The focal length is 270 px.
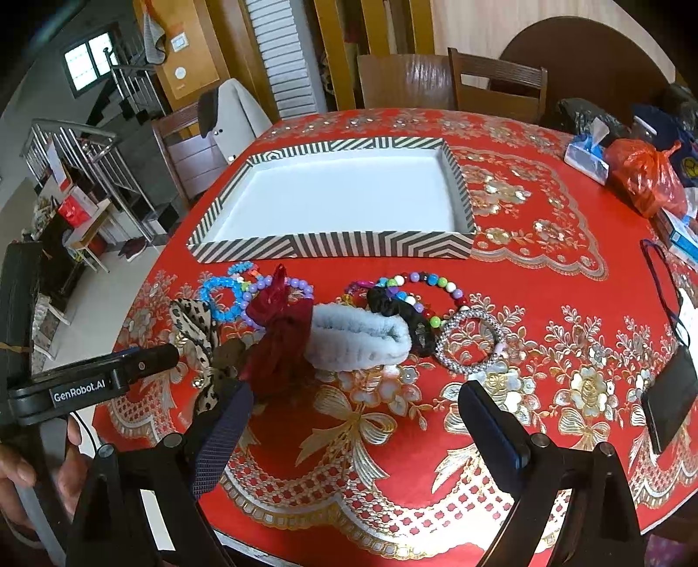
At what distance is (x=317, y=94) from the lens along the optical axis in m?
0.92

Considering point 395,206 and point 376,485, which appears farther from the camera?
point 395,206

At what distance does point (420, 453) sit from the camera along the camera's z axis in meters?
0.17

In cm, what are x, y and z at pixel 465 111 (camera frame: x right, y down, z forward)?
(40.5, -70.9, 70.4)

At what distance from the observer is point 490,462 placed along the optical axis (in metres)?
0.08

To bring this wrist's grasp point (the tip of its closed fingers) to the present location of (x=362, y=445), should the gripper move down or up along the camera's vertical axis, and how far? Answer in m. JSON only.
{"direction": "down", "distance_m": 0.063}

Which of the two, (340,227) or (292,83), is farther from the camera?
(292,83)

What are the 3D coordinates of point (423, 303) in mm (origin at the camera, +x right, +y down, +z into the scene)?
(64, -5, 233)

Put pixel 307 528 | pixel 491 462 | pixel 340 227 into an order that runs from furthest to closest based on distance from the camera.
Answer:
1. pixel 340 227
2. pixel 307 528
3. pixel 491 462

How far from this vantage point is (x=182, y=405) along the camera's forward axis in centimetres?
21.2

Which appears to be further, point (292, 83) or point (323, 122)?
point (292, 83)

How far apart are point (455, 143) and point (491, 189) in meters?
0.16

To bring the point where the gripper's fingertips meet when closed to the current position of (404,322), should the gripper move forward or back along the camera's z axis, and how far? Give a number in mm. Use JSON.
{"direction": "forward", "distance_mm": 51}

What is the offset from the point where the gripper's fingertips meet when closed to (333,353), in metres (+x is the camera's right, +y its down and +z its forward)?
(-0.014, -0.005, 0.057)

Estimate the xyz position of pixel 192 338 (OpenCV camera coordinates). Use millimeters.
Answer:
(-140, 26, 206)

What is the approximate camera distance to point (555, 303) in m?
0.21

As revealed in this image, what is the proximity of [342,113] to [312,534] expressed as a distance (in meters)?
0.78

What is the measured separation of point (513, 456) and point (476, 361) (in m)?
0.15

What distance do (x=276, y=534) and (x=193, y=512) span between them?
16.2 centimetres

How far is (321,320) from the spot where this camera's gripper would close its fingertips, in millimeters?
70

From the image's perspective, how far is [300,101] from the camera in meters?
0.91

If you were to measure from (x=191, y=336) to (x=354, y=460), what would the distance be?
169 mm

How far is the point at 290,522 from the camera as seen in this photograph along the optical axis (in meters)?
0.15

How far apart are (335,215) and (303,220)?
41mm

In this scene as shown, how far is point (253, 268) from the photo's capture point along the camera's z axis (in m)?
0.28

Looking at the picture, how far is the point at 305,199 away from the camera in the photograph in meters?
0.34

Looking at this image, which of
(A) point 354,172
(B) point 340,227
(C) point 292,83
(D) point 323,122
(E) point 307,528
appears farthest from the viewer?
(C) point 292,83
